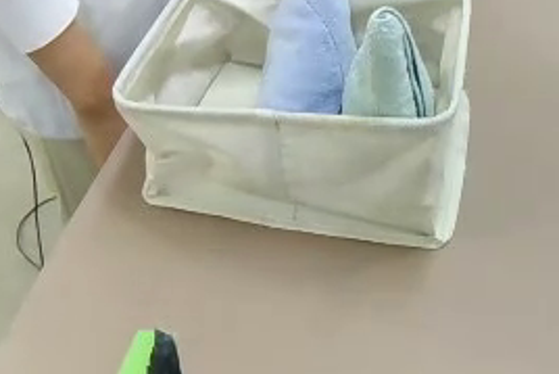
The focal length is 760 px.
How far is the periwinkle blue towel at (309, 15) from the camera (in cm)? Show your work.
Physical size ≈ 6.9 cm
Endpoints: (276, 9), (352, 23)
Size in pixels = √((352 − 276)² + (23 − 9)²) = 77 px
Distance = focal length × physical size ÷ size in pixels = 760 × 6.9 ÷ 77 = 68.1 cm
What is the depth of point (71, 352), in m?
0.55
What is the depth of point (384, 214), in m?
0.61
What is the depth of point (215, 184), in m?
0.63
